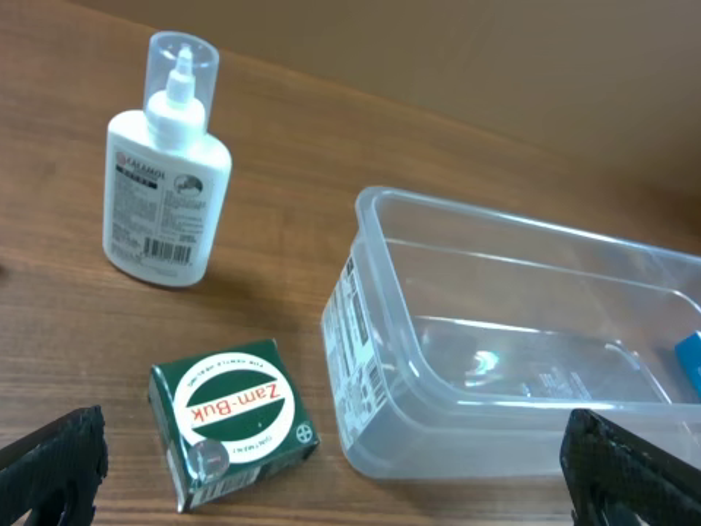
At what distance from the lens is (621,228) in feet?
1.969

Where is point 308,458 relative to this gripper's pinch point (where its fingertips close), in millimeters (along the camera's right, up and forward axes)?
(-18, -66, 146)

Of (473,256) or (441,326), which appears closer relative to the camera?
(473,256)

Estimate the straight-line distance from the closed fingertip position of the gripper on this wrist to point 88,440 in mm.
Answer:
47

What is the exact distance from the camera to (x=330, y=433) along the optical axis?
0.840ft

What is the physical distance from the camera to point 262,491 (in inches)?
8.71

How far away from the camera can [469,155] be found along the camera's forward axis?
1.924 ft

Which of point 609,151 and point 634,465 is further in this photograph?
point 609,151

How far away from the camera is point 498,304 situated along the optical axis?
13.64 inches

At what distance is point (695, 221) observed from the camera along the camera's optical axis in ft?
2.362

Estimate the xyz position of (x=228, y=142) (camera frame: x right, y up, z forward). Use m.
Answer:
(-0.108, 0.107, 0.417)

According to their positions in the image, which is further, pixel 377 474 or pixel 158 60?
pixel 377 474

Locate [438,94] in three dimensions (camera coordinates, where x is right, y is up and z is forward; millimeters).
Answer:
(115, 220, 621)

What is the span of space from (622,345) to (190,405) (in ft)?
1.216

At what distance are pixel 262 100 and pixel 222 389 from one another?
14.15 inches

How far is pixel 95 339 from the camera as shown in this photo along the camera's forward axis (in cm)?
24.2

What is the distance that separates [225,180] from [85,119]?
0.661 feet

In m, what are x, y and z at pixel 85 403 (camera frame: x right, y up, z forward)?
(-0.125, -0.066, 0.218)

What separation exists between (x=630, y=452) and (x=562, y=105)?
67.4 centimetres

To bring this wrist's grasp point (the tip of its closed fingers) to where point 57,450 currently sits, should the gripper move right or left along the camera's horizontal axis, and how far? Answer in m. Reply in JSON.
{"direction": "left", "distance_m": 0.046}

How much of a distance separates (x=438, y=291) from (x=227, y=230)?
0.155m

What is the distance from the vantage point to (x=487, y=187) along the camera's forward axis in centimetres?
54.2

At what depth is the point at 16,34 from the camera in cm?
41.2

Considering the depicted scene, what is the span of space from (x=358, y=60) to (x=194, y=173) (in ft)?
1.351

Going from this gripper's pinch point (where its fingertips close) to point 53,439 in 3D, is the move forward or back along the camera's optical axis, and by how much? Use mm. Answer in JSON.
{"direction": "back", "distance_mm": 18}

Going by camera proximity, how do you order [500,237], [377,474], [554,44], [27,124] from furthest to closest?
[554,44] > [27,124] > [500,237] > [377,474]

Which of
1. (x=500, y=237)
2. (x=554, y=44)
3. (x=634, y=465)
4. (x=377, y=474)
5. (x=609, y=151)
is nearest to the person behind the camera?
(x=634, y=465)
